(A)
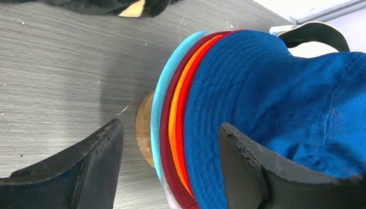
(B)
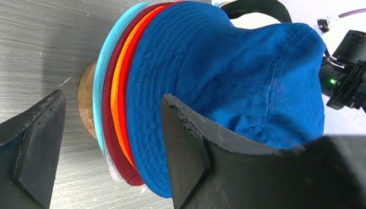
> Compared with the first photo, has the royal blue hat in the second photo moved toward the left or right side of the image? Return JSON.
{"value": "left"}
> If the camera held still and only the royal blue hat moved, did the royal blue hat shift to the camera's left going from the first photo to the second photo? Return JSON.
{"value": "yes"}
